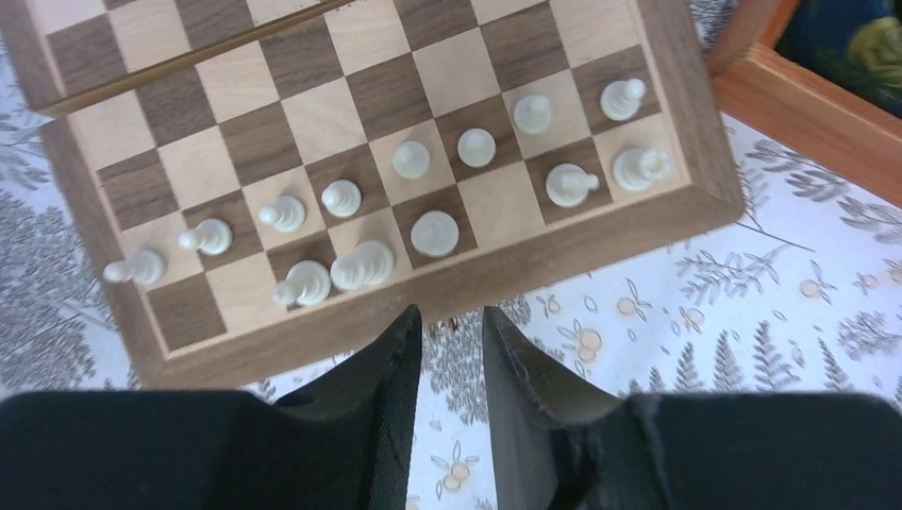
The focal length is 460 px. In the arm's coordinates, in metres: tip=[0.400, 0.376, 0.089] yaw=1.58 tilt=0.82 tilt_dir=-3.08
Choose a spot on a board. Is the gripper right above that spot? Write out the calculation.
Board: pixel (286, 117)
Going straight down, the gripper lands at: (461, 294)
Offset right in the picture ≈ -0.075 m
Offset up in the picture ≈ 0.080 m
Picture right, in the arm's axes = (cos(yaw), sin(yaw)) = (cos(1.58), sin(1.58)) = (-0.009, 1.000)
Picture up, in the arm's axes = (-sin(yaw), cos(yaw)) = (-1.000, -0.009)
Move = offset right * picture right + offset up * picture up = -0.075 * (-0.009, 1.000) + 0.080 * (-1.000, -0.009) = (-0.079, -0.076) m
Target = tip + move = (0.400, 0.376) + (-0.079, -0.076) = (0.321, 0.300) m
Length of the move = sqrt((-0.079)^2 + (-0.076)^2) = 0.110 m
Lined up (within 0.02 m)? 0.110 >= 0.02, so no
